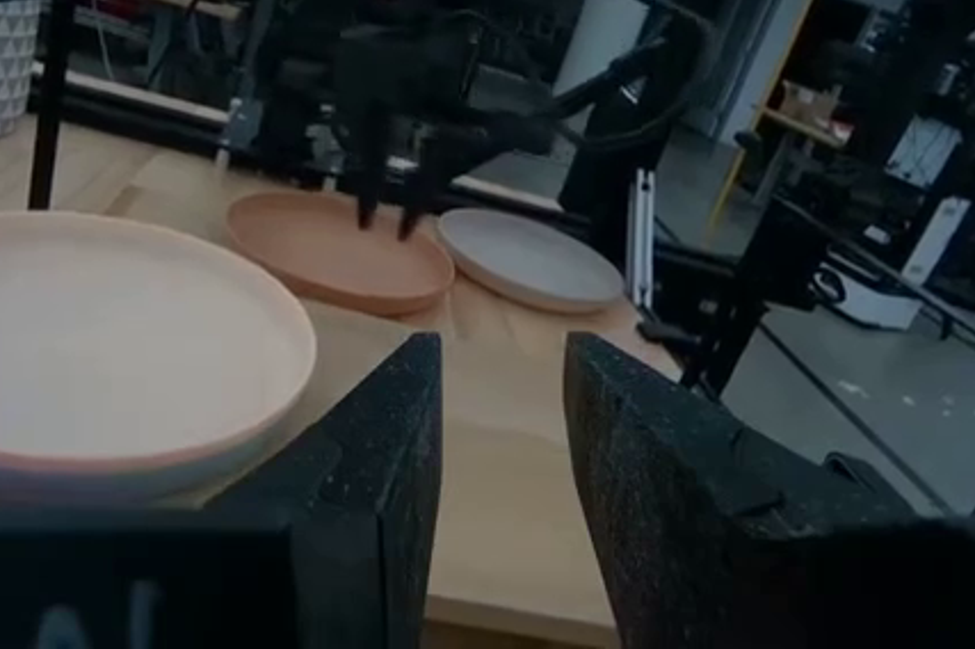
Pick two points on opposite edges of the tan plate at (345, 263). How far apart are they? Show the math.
Real span ≈ 19.0 cm
Edges: (228, 219), (450, 284)
Span in the image = √((450 - 228)² + (284 - 219)²) = 231 px
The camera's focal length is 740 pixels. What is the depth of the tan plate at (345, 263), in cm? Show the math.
Distance = focal length × real span / span in the image = 740 × 19.0 / 231 = 60.9 cm
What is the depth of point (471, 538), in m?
0.307
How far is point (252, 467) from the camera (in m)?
0.308
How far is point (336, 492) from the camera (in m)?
0.062
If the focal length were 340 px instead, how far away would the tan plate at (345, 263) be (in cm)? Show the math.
Distance = focal length × real span / span in the image = 340 × 19.0 / 231 = 28.0 cm
